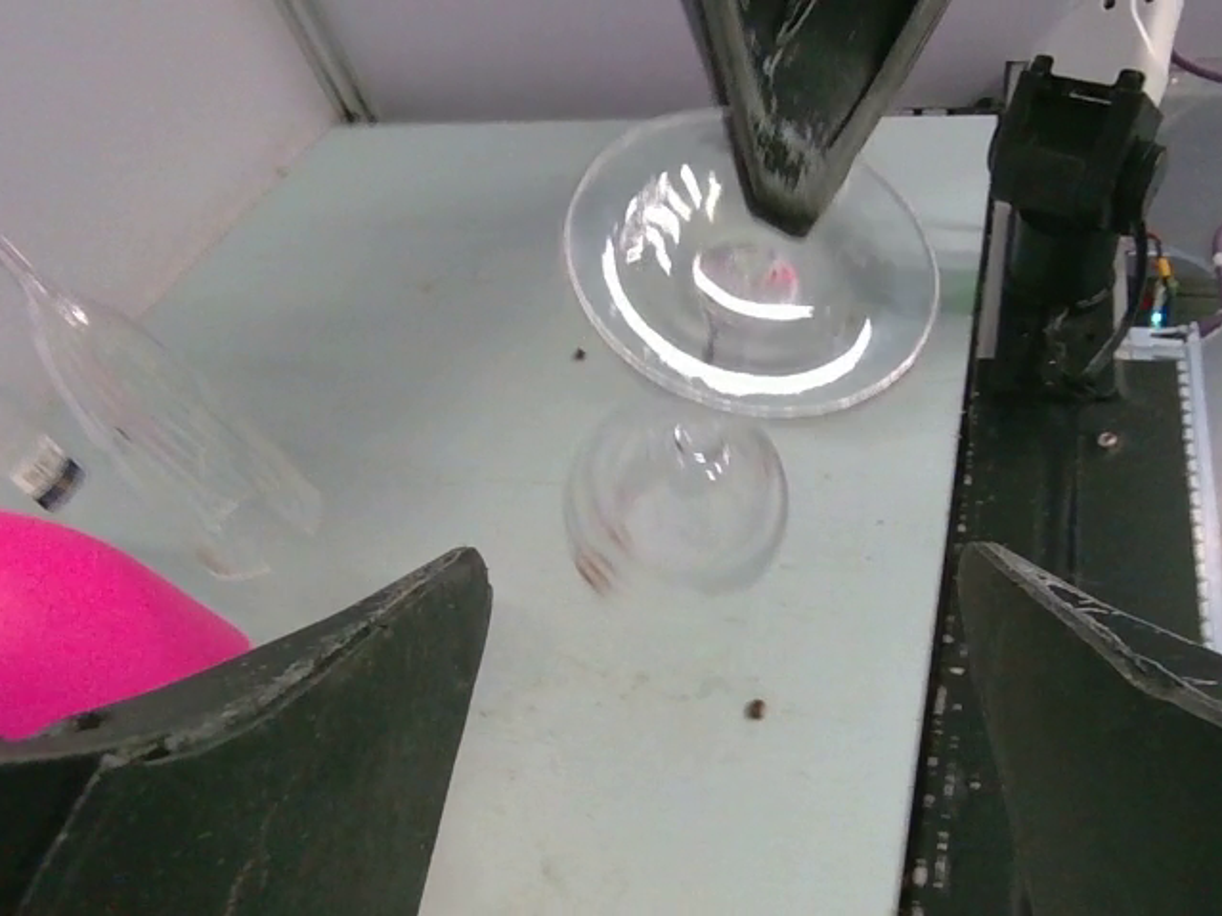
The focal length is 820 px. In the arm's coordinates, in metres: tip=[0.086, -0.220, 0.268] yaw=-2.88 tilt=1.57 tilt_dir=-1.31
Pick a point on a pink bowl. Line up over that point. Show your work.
Pink bowl: pixel (56, 630)
Spot straight below the gripper: (819, 888)
Gap right in the picture ≈ -0.165 m
Gap up in the picture ≈ 0.013 m
Picture right, in the arm's axes = (cos(yaw), sin(yaw)) = (cos(-2.88), sin(-2.88)) = (-0.966, -0.259)
Picture up, in the arm's axes = (-sin(yaw), cos(yaw)) = (0.259, -0.966)
Move = gap right × picture right + gap up × picture up = -0.165 × (-0.966, -0.259) + 0.013 × (0.259, -0.966) = (0.163, 0.030) m
Goal = tip + move = (0.086, -0.220) + (0.163, 0.030) = (0.249, -0.190) m
Distance to move = √(0.163² + 0.030²) = 0.166 m
Lined up before the move (within 0.02 m)? 0.166 ≥ 0.02, so no
